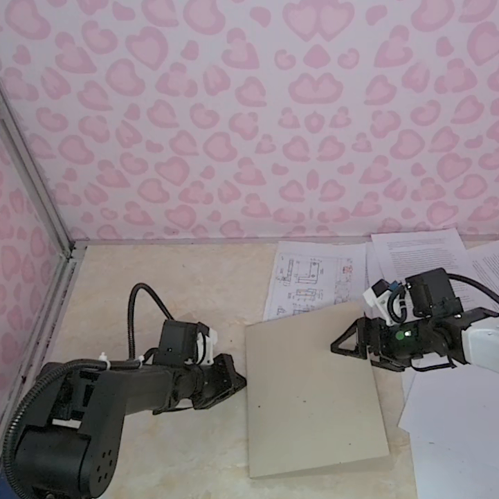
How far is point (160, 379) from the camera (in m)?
0.704
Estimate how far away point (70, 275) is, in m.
1.205
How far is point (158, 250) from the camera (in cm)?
122.8
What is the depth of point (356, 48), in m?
0.932
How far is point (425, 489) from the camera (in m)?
0.865
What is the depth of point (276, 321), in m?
1.091
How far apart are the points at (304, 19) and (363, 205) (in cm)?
43.5
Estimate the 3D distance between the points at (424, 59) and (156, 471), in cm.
87.7
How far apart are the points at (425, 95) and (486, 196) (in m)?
0.308
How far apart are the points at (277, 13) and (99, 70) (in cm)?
34.4
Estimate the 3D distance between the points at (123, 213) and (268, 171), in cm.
36.3
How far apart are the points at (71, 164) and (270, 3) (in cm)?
53.5
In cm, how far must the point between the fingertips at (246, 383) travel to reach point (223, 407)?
7.0
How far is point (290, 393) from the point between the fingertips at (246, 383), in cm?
8.8
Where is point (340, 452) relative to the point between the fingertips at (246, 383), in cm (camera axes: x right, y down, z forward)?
17.1, 10.6, -8.6
